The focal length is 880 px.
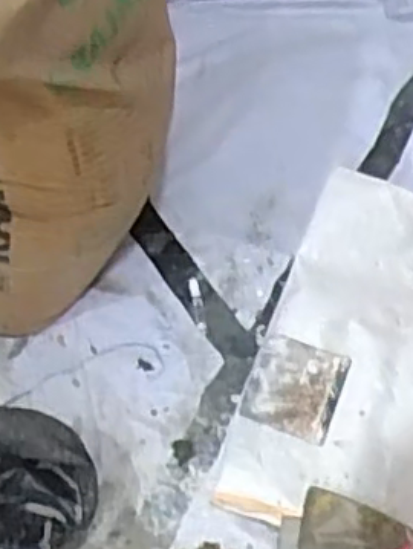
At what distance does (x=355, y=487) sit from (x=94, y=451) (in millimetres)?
296

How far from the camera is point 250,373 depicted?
1011 mm

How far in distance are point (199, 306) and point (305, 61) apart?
1.330ft

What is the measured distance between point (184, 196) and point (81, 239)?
0.224 metres

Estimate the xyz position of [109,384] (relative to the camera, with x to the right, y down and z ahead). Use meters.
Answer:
(-0.115, 0.130, 1.044)

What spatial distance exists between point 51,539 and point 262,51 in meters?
0.727

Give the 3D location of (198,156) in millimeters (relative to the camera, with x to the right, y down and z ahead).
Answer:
(-11, -161, 1201)

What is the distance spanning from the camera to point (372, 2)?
4.223ft

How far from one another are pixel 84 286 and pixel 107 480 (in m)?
0.242

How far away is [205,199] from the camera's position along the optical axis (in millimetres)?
1164

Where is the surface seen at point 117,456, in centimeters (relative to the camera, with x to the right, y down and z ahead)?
(-10.0, 20.3, 98.6)

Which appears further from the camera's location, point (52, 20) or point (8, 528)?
point (8, 528)

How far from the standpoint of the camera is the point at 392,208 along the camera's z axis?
1092 millimetres

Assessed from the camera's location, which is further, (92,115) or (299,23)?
(299,23)

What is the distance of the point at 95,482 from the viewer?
0.922 metres

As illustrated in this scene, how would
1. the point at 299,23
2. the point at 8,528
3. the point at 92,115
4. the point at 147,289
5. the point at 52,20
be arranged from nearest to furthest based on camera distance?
the point at 52,20 → the point at 92,115 → the point at 8,528 → the point at 147,289 → the point at 299,23

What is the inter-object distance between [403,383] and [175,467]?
10.89 inches

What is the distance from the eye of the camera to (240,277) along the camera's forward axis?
1109 millimetres

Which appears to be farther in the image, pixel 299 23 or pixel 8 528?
pixel 299 23

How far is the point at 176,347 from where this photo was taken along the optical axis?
105.9 cm

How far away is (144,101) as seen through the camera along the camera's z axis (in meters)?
0.899

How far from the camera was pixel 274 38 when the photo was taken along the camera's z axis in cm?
126.8

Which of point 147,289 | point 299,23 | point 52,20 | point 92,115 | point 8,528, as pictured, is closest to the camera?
point 52,20
